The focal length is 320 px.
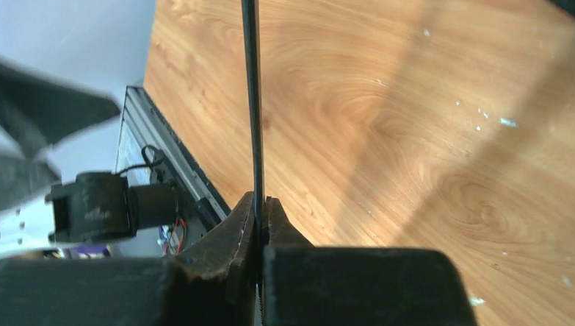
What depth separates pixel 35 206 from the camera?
345mm

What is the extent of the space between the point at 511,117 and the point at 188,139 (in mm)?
372

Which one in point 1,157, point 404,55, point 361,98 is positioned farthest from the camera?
point 361,98

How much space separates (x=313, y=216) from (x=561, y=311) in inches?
6.28

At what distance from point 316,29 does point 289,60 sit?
0.123 feet

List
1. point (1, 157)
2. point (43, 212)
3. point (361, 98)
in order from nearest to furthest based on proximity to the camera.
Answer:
point (1, 157)
point (361, 98)
point (43, 212)

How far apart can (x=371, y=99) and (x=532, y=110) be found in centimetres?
9.1

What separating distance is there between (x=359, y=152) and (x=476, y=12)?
107 millimetres

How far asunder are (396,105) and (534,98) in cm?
7.2

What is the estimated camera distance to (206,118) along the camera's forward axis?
1.298ft

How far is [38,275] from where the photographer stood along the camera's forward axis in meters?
0.031

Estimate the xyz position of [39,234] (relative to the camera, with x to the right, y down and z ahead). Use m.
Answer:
(-0.278, 0.080, 0.338)

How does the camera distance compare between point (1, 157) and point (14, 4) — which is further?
point (14, 4)

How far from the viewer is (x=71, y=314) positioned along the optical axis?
0.029 metres

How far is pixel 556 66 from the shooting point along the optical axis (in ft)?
0.495

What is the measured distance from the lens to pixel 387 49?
0.212m

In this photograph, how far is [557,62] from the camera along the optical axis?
0.493ft

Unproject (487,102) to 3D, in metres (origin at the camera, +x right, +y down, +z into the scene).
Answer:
(0.107, -0.032, 0.171)

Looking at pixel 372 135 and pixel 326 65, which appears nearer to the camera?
pixel 372 135

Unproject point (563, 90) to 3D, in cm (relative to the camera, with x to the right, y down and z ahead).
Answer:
(12.7, -3.3, 14.9)

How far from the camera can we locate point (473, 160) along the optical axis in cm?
17.8

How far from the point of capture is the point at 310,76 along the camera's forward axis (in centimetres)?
26.4

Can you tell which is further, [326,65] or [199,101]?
[199,101]
